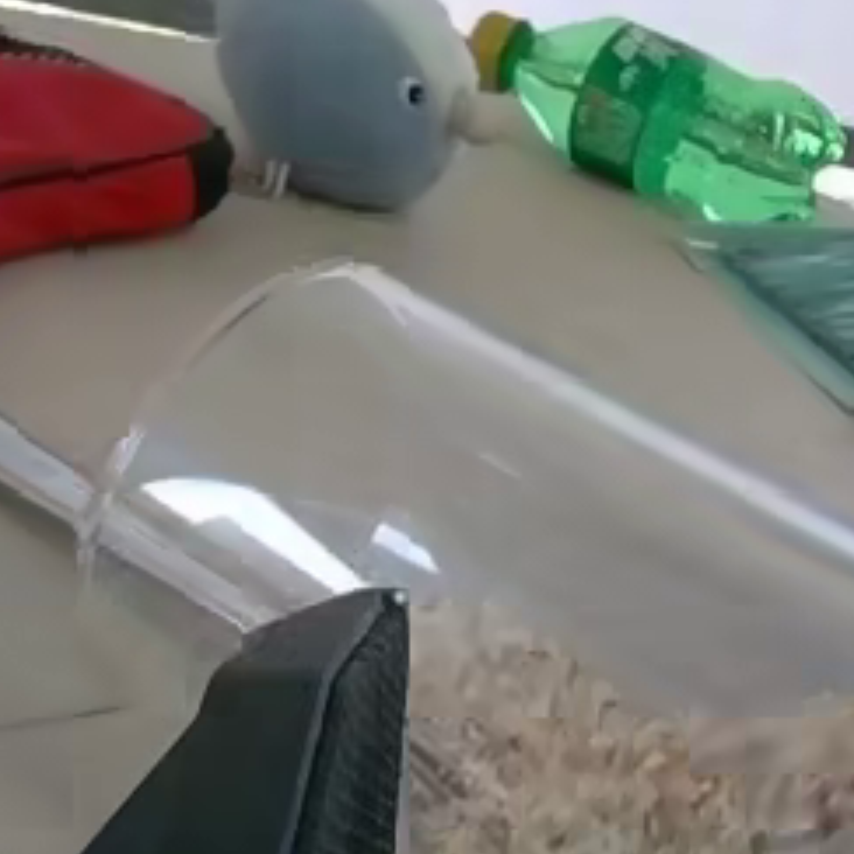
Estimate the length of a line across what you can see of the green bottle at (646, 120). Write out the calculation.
Real size ≈ 6.0 cm
Edges: (622, 182), (677, 42)
Apparent size = √((677 − 622)² + (182 − 42)²) = 150 px
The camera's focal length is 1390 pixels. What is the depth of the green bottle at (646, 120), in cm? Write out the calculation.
Distance from the camera = focal length × real size / apparent size = 1390 × 6.0 / 150 = 55.6 cm
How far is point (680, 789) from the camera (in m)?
0.144
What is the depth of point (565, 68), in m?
0.566
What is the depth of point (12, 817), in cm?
15.8
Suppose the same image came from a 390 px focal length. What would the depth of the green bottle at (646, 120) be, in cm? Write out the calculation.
Distance from the camera = focal length × real size / apparent size = 390 × 6.0 / 150 = 15.6 cm
